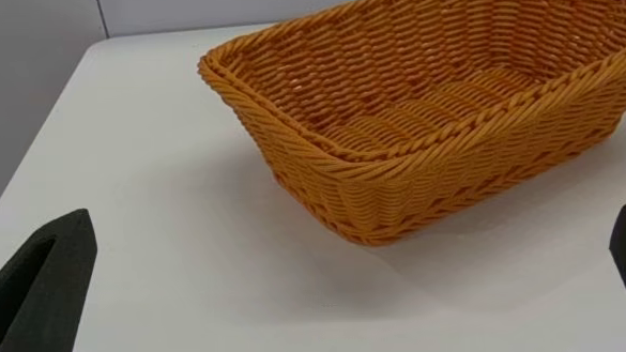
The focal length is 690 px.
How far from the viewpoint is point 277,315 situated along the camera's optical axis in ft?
1.26

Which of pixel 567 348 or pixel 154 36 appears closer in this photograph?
pixel 567 348

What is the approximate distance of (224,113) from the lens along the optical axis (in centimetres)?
57.4

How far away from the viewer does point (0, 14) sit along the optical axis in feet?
2.27

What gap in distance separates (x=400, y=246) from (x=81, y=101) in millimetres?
334

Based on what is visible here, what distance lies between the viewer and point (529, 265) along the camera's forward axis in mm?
405

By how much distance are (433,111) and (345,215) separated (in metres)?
0.17

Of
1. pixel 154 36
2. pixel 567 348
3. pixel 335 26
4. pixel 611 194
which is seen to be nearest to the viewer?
pixel 567 348

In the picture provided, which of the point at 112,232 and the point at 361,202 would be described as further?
the point at 112,232

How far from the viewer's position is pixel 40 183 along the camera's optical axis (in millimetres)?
511

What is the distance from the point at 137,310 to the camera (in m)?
0.40

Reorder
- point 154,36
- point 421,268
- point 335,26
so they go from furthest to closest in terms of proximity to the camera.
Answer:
point 154,36
point 335,26
point 421,268

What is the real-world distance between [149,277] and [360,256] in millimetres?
130

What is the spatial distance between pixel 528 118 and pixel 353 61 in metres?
0.17

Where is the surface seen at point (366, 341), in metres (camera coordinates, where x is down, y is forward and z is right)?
(0.089, 0.364, 0.029)

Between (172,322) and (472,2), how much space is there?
35.0cm

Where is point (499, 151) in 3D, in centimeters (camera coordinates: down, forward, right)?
(-1.4, 40.8, 10.9)

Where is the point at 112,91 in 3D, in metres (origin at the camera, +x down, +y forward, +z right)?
(-0.073, 0.623, -0.177)

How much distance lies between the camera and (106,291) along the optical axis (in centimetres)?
40.9

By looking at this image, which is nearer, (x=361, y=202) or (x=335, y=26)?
(x=361, y=202)

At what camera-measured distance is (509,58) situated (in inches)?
22.83

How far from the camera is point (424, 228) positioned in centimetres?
43.9

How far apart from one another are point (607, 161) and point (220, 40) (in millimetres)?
381
